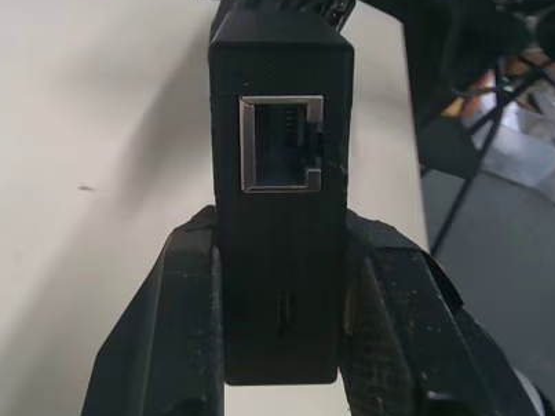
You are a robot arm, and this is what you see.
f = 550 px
Depth-wise, of point <143, 83> and the box at <283, 207>, the nearer is the box at <283, 207>.
The distance from the camera to point <254, 256> is 85 millimeters.
The depth of point <53, 302> is 188 millimeters.
Point <157, 265> has a depth from the camera of 78 millimeters.
Measured from the camera, the farther of point <265, 299> and point <61, 250> is point <61, 250>.
distance from point <168, 321> to the box at <283, 207> is roughly 26 millimeters
